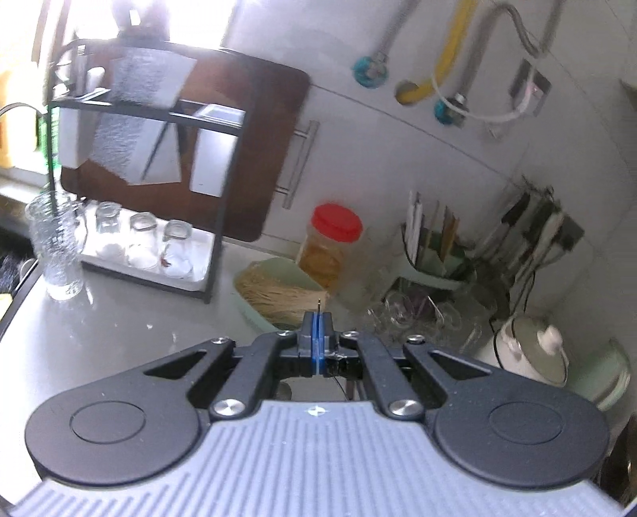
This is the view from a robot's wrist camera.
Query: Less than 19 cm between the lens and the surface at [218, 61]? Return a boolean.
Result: false
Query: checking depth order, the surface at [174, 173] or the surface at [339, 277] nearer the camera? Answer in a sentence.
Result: Checking the surface at [174, 173] against the surface at [339, 277], the one with less depth is the surface at [174, 173].
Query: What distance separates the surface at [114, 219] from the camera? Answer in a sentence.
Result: Along the camera's viewing axis, the surface at [114, 219] is 43.5 cm out.
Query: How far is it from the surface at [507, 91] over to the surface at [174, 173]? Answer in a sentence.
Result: The surface at [507, 91] and the surface at [174, 173] sit about 59.5 cm from each other.
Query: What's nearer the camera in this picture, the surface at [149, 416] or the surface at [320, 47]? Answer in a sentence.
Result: When the surface at [149, 416] and the surface at [320, 47] are compared by distance to the camera, the closer is the surface at [149, 416].
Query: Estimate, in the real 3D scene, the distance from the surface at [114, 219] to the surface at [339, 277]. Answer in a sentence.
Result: In the real scene, the surface at [114, 219] and the surface at [339, 277] are separated by 43.7 cm, point to point.
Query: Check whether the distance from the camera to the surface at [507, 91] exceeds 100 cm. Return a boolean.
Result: false
